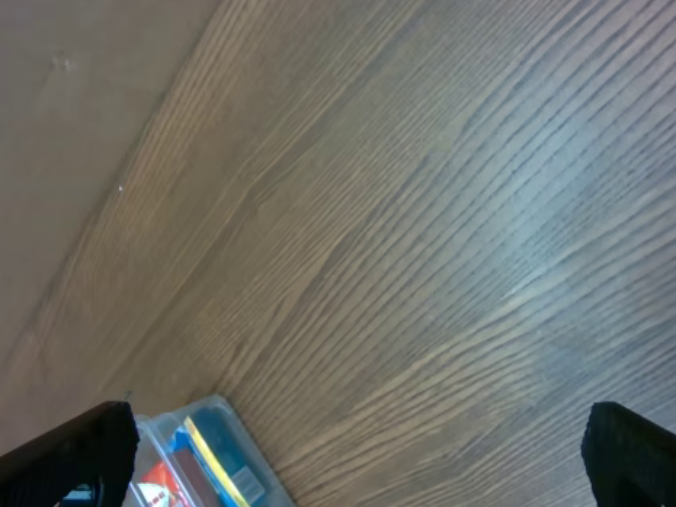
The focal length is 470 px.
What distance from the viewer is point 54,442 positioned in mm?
74

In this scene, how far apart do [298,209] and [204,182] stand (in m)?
0.12

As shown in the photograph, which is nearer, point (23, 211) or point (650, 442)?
point (650, 442)

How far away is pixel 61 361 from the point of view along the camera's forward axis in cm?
65.4

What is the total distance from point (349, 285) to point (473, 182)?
0.14 meters

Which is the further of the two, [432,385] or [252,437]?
[252,437]

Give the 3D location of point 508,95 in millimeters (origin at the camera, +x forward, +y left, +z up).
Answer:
(325, -119, 111)

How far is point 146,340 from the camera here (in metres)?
0.56

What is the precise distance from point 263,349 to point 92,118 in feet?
0.94

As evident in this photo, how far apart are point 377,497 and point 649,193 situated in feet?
1.08

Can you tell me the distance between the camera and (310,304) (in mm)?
431

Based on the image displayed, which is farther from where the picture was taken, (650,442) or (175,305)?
(175,305)

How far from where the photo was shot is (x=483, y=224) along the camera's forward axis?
1.129 ft

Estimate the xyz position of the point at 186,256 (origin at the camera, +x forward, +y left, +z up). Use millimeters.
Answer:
(505, 160, -3)

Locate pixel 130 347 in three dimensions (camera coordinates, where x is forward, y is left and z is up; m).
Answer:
(0.572, 0.249, -0.113)

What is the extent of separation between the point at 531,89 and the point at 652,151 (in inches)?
3.39

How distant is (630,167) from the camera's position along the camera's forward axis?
0.29 meters

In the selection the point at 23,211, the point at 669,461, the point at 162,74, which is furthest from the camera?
the point at 23,211

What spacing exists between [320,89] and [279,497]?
0.39 m

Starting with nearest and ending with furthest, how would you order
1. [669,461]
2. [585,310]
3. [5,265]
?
[669,461] < [585,310] < [5,265]

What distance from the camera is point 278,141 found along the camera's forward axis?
42.9 centimetres

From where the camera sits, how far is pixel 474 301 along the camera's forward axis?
35.4 centimetres

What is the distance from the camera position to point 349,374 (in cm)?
41.8
